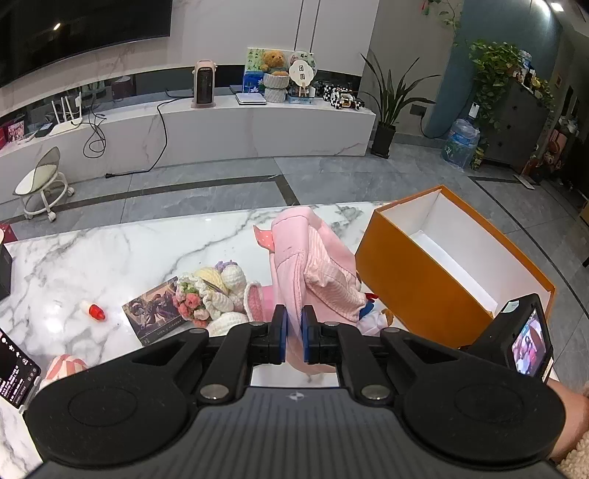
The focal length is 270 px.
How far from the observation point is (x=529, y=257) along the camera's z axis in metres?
1.25

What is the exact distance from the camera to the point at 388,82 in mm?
1491

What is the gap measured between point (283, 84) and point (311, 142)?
377 millimetres

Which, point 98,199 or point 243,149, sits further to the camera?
point 243,149

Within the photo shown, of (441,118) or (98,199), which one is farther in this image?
(441,118)

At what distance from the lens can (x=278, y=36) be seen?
3.959 feet

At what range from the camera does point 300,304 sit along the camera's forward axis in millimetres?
146

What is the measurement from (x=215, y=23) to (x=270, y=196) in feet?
3.32

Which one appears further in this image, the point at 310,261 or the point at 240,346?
the point at 310,261

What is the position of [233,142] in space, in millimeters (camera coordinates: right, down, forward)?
(-330, -553, 1354)

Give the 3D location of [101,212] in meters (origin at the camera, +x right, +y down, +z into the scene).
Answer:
(-0.871, -0.156, 1.004)

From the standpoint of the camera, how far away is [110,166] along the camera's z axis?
1163 millimetres

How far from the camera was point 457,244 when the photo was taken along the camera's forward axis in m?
0.46

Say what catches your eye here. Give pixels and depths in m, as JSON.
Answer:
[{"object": "white marble table", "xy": [92, 265], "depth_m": 0.349}, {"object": "pink pouch", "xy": [295, 265], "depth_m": 0.158}, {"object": "crocheted bouquet", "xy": [210, 291], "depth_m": 0.270}, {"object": "dark booklet", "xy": [155, 310], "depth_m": 0.298}, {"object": "small red-capped bottle", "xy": [97, 311], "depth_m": 0.285}]

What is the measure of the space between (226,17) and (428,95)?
1612mm

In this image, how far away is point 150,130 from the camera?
1133 mm

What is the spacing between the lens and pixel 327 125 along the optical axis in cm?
145.8
